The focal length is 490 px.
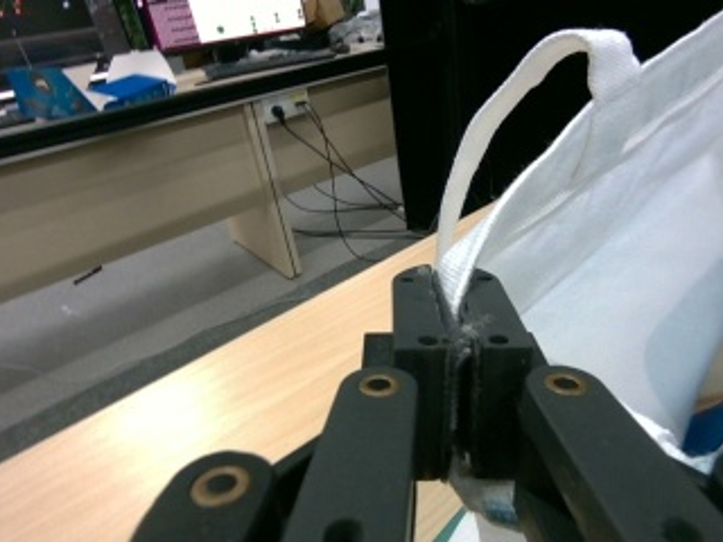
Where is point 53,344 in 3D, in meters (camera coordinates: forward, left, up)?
(1.921, 1.145, -0.275)

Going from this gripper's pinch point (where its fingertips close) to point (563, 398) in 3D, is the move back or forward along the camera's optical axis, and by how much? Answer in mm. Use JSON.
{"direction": "back", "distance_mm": 47}

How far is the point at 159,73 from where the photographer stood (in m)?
1.504

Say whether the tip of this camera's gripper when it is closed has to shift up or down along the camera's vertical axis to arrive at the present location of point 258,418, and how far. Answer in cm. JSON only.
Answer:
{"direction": "down", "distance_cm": 12.0}

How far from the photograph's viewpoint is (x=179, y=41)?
1.863 metres

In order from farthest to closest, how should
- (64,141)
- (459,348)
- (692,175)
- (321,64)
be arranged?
1. (321,64)
2. (64,141)
3. (692,175)
4. (459,348)

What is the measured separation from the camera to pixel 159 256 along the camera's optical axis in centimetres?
246.2

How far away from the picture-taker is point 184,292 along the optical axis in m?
2.119

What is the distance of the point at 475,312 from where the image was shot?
89 mm

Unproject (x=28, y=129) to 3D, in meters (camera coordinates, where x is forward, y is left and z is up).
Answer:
(1.288, 0.826, 0.352)

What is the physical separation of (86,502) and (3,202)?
51.13 inches

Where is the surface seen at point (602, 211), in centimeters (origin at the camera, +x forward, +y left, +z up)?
(16.2, -8.3, 2.1)

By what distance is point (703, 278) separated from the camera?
0.175 metres

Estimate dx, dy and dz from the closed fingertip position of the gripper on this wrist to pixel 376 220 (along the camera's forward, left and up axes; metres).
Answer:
(2.226, -0.055, 0.249)

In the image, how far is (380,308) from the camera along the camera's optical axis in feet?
1.789

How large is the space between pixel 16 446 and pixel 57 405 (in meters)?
0.159

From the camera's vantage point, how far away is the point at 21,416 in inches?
62.43

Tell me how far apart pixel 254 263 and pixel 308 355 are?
1.807 m

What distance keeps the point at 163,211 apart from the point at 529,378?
5.610 feet

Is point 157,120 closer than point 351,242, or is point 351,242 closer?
point 157,120

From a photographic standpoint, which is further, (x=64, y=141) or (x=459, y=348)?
(x=64, y=141)

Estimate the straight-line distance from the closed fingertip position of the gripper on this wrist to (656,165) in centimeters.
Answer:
11.2

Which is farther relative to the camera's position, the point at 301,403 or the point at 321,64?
the point at 321,64

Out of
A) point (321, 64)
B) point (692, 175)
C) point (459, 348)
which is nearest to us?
point (459, 348)

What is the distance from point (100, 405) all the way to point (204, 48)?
4.363 ft

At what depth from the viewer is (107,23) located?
176.8cm

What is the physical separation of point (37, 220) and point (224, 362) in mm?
1237
